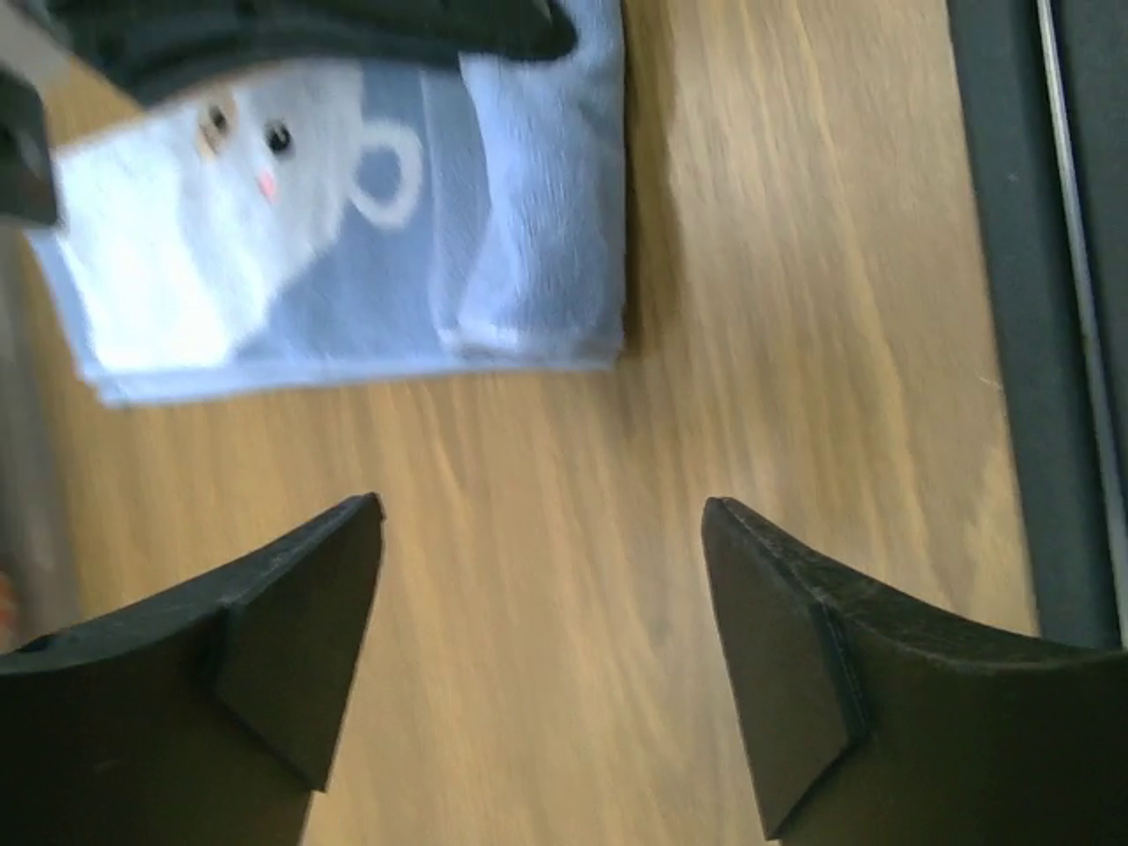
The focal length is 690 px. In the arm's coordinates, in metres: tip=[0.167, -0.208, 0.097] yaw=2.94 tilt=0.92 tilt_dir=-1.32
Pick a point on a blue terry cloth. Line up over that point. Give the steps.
Blue terry cloth: at (432, 228)
Spot straight below the gripper: (681, 461)
Error right in the image ≈ -0.090 m
Error up in the image ≈ 0.081 m
Image right, in the arm's axes = (cos(yaw), sin(yaw)) = (cos(2.94), sin(2.94)) = (-0.980, 0.200)
Image up, in the arm's axes = (-sin(yaw), cos(yaw)) = (-0.200, -0.980)
Move = error right · image right + error up · image up = -0.090 · (-0.980, 0.200) + 0.081 · (-0.200, -0.980) = (0.072, -0.097) m
Target = tip + move = (0.167, -0.208) + (0.072, -0.097) = (0.239, -0.305) m
Distance to move = √(0.072² + (-0.097)²) = 0.121 m
Already lined up (within 0.02 m)? 0.121 ≥ 0.02, so no
